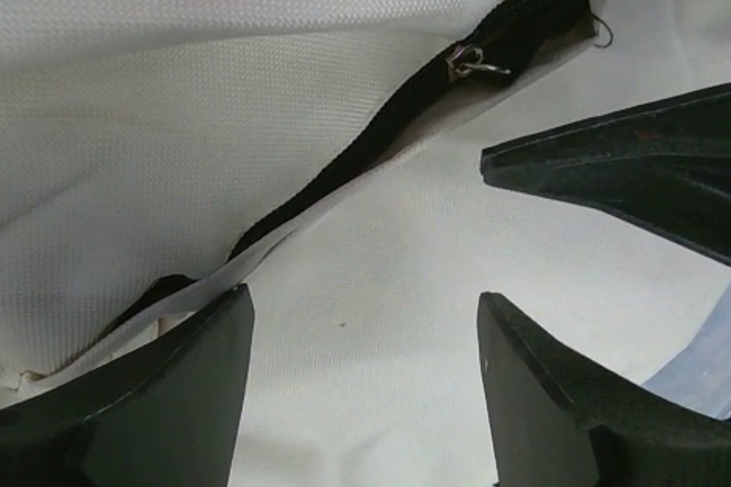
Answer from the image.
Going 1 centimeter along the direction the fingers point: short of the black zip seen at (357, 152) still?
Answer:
Yes
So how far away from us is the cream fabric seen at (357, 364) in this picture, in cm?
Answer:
It's 20.5 centimeters away.
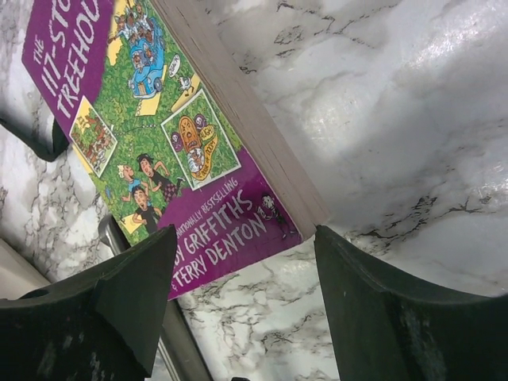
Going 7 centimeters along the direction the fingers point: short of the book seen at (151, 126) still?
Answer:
No
